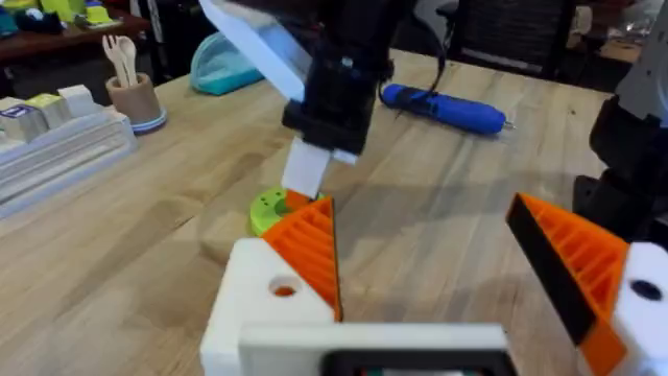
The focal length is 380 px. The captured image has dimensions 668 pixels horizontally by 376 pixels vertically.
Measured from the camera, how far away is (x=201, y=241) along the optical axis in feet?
1.295

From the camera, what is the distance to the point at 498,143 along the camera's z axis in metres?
0.593

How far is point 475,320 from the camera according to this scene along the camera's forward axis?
0.336 meters

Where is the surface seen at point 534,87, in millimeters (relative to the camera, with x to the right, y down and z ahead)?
(422, -216, 787)

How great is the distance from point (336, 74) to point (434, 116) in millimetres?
396

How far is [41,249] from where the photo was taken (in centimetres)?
37.7

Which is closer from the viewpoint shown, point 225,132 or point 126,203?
point 126,203

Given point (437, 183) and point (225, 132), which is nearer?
point (437, 183)

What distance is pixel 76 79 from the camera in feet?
8.830

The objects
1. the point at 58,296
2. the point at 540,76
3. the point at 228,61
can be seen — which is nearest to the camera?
the point at 58,296

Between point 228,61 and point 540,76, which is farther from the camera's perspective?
point 540,76

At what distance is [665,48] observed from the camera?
10.88 inches

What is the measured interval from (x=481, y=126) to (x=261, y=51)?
1.386 feet

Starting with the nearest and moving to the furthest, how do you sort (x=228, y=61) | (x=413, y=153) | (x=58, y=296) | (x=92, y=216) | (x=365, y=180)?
(x=58, y=296) → (x=92, y=216) → (x=365, y=180) → (x=413, y=153) → (x=228, y=61)

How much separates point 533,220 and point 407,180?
1.146ft

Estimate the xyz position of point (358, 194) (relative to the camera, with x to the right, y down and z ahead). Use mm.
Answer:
(34, 4, 471)

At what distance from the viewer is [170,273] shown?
0.360 m

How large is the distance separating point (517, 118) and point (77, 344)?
2.252ft

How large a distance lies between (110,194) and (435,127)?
479 mm

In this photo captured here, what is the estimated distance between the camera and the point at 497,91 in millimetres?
762

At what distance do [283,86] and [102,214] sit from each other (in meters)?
0.273

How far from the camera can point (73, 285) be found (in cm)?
34.3

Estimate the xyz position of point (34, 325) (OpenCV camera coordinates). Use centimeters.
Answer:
(-24.2, 10.9, 31.1)
